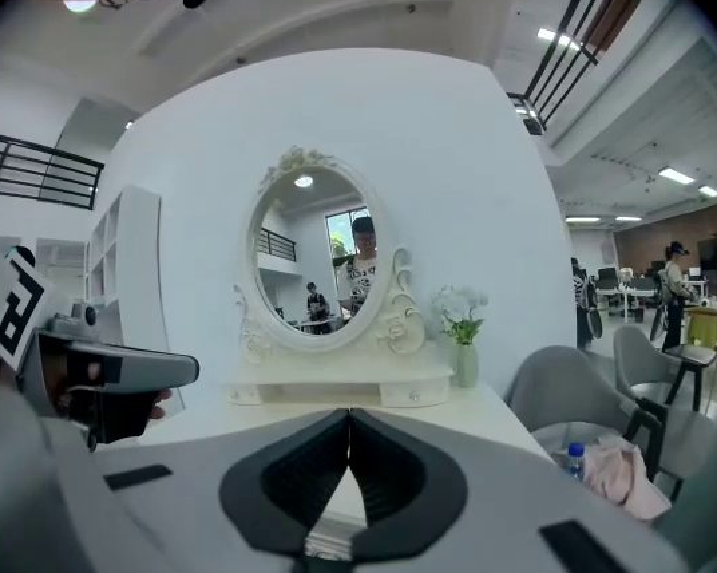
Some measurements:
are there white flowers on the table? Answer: yes, there's a bunch of white flowers in a vase.
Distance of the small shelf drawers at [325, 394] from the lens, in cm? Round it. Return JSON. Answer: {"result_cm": 54}
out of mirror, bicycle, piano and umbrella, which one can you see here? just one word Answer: mirror
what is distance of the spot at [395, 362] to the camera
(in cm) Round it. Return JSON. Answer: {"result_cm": 56}
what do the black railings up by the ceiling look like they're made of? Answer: probably metal
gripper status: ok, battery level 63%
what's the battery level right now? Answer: 63%
